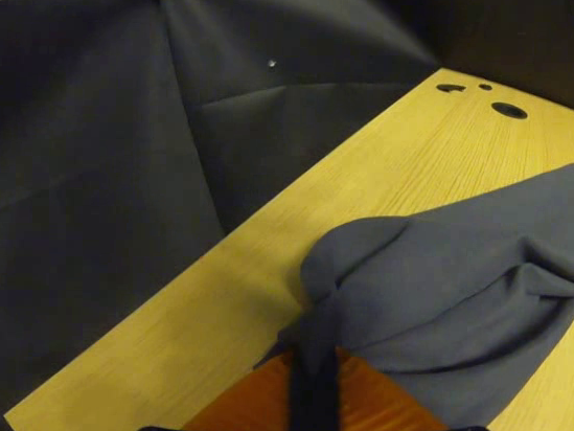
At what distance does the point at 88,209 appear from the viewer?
48.2 centimetres

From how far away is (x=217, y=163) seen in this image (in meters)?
0.558

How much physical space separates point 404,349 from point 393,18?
55.5 centimetres

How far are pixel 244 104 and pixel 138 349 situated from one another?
46.6 centimetres

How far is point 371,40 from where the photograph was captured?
47.9 centimetres

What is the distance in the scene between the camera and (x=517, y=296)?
0.149 metres

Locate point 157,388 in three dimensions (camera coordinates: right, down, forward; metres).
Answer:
(-0.065, 0.096, 0.135)

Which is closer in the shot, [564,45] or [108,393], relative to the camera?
[108,393]

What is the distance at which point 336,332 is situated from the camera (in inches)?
5.87

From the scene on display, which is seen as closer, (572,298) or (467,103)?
(572,298)

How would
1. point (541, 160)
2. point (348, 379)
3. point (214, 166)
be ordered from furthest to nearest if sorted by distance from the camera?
point (214, 166)
point (541, 160)
point (348, 379)

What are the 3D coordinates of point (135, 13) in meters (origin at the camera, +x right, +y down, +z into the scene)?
(-0.234, -0.334, 0.374)

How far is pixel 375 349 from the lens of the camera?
0.460 ft

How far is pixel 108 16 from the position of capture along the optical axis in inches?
13.95

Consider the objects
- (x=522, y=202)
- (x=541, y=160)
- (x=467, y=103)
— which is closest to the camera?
(x=522, y=202)

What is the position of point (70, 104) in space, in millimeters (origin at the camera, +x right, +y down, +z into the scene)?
(-323, -180, 393)

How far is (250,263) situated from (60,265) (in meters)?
0.477

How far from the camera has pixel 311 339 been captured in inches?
5.73

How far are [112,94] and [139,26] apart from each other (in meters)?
0.124

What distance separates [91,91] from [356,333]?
19.37 inches

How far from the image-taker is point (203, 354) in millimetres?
152

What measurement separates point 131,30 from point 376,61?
40.5cm

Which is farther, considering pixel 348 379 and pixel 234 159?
pixel 234 159
